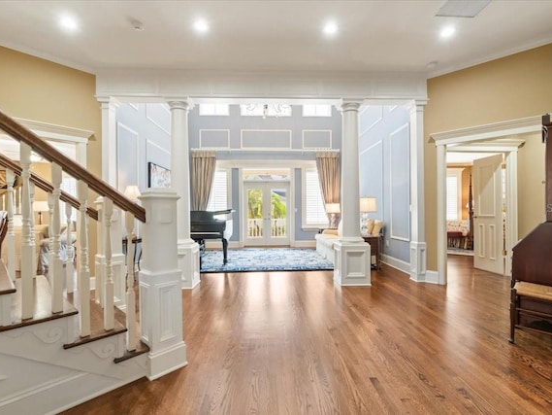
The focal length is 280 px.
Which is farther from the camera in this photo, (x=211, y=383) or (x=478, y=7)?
(x=478, y=7)

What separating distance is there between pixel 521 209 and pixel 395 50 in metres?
3.31

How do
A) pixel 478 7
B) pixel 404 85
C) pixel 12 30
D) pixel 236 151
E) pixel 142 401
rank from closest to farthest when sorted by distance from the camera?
pixel 142 401 → pixel 478 7 → pixel 12 30 → pixel 404 85 → pixel 236 151

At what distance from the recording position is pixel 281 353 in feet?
7.27

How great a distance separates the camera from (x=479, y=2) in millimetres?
2697

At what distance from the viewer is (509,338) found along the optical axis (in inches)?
91.7

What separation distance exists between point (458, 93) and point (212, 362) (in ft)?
15.0

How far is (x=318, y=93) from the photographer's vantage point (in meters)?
4.19

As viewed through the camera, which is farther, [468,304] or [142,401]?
[468,304]

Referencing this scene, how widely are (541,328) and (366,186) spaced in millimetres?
4645

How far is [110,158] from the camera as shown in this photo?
4.20m

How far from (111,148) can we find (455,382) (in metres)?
4.75

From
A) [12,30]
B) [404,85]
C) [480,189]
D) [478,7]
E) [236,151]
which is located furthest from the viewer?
[236,151]

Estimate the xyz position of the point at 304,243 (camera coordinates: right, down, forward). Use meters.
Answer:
(0.84, 1.05, 8.29)

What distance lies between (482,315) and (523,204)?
8.74 feet

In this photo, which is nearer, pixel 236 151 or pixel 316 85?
pixel 316 85

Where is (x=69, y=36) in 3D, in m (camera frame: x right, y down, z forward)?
(-2.40, -1.99, 3.38)

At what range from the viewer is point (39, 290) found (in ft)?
6.68

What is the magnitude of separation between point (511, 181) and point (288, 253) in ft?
15.3

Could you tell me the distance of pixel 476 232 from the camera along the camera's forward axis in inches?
203

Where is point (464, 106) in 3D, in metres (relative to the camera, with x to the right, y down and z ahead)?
(2.69, -1.44, 3.96)

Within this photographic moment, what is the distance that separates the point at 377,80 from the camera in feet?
13.7

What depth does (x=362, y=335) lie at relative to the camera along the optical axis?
248 cm
